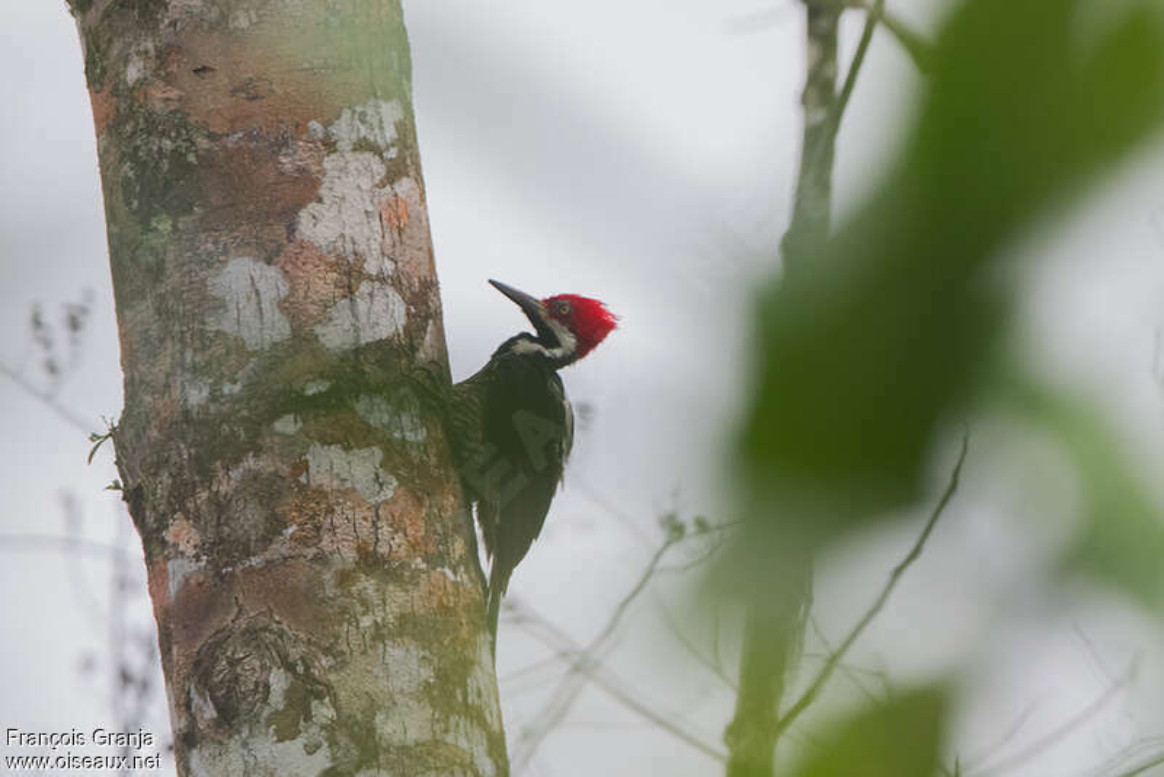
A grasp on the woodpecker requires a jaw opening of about 0.1 m.
